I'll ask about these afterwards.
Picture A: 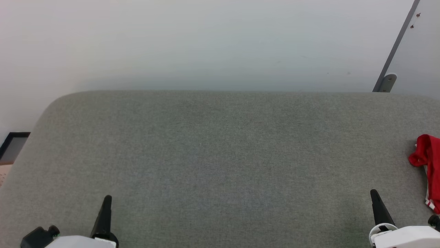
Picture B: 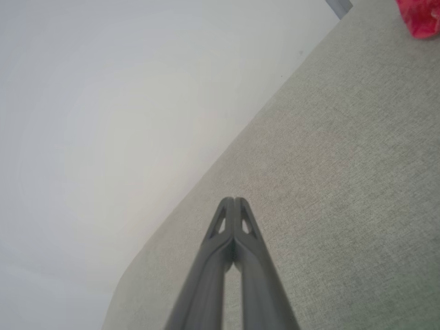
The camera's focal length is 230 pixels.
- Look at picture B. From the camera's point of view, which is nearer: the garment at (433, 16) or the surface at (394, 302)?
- The surface at (394, 302).
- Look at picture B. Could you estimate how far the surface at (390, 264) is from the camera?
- 12.7cm.
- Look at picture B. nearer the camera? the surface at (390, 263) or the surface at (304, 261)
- The surface at (390, 263).
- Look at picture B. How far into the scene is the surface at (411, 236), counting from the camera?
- 12.4cm.
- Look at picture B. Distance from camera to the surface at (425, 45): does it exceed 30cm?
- Nope.
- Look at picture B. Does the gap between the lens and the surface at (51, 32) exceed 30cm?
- Yep.
